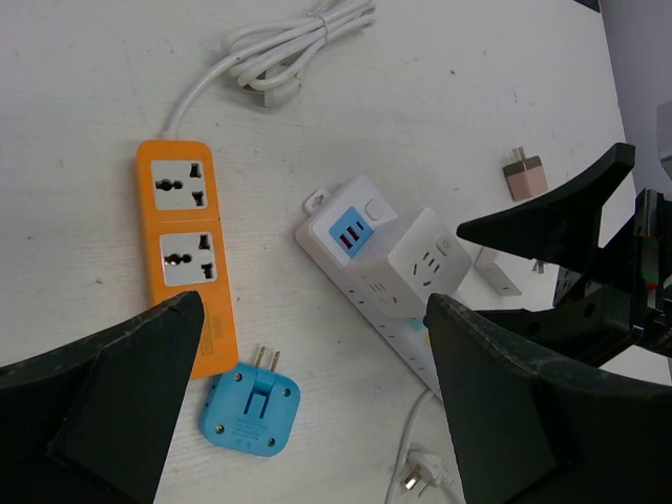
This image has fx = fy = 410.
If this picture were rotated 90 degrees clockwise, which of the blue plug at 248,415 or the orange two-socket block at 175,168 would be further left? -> the blue plug
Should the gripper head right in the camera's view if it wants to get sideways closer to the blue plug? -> no
